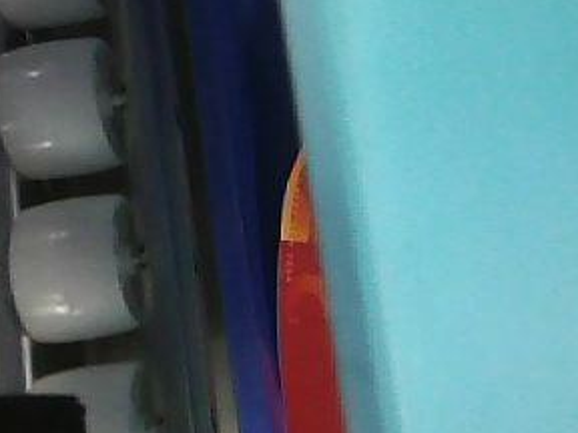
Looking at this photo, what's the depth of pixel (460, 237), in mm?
227 millimetres
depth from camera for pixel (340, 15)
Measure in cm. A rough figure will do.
25 centimetres
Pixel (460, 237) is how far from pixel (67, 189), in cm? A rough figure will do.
10 centimetres
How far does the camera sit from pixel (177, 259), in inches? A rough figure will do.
10 inches
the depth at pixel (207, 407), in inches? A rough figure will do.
10 inches
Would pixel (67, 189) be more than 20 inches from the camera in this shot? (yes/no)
No
